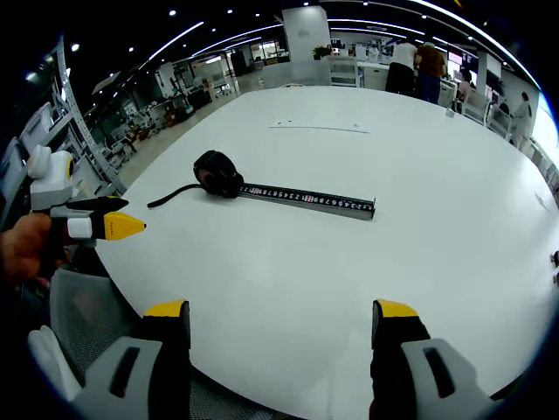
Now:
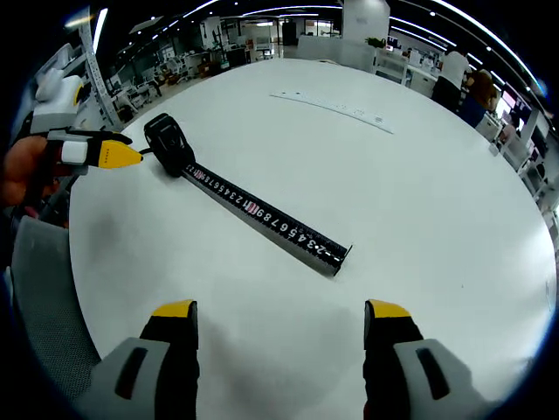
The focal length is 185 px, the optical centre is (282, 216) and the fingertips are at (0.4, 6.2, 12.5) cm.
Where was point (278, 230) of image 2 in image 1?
[331, 204]
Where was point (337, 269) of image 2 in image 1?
[372, 213]
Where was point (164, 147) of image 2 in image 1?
[224, 175]
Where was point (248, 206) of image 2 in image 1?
[306, 198]
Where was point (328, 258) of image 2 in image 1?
[365, 209]
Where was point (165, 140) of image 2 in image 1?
[223, 170]
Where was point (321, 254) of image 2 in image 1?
[361, 208]
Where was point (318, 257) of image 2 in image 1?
[360, 210]
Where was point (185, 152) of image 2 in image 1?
[237, 179]
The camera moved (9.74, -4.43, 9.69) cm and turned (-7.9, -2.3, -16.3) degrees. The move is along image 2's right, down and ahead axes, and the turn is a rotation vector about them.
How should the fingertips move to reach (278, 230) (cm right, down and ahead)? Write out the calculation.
In image 1: (331, 204)
Lens distortion: small
With the camera's turn undone = (331, 204) rotated by (7.9, 2.3, 16.3) degrees = (345, 194)
Shift in x = 345 − 278 = 67 px
Pixels from centre = 345 − 282 = 63 px
Depth = (focal length × move right − pixels from centre × move ahead) / shift = (185 × 9.74 − 63 × 9.69) / 67 = (1801.9 − 610.47) / 67 = 1191.43 / 67 = 17.8 cm
Right of the camera = (x − centre x) × depth / focal length = (278 − 282) × 17.8 / 185 = -0.4 cm
Down from the camera = (y − centre y) × depth / focal length = (230 − 216) × 17.8 / 185 = 1.3 cm
Offset = (right, down, depth) − fingertips = (-0.4, 1.3, 17.8) − (0.4, 6.2, 12.5) = (-0.8, -4.9, 5.3) cm
Between the fingers? no
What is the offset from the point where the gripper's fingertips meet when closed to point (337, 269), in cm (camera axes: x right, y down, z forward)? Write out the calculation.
In image 1: (372, 213)
Lens distortion: small
With the camera's turn undone = (372, 213) rotated by (7.9, 2.3, 16.3) degrees = (382, 215)
Shift in y = 215 − 269 = -54 px
Pixels from centre = 215 − 216 = -1 px
Depth = (focal length × move down − pixels from centre × move ahead) / shift = (185 × (-4.43) − (-1) × 9.69) / (-54) = (-819.55 − (-9.69)) / (-54) = -809.86 / (-54) = 15.0 cm
Right of the camera ≈ 4.7 cm
Down from the camera ≈ 4.6 cm
Offset = (right, down, depth) − fingertips = (4.7, 4.6, 15.0) − (0.4, 6.2, 12.5) = (4.3, -1.6, 2.5) cm
Between the fingers? no
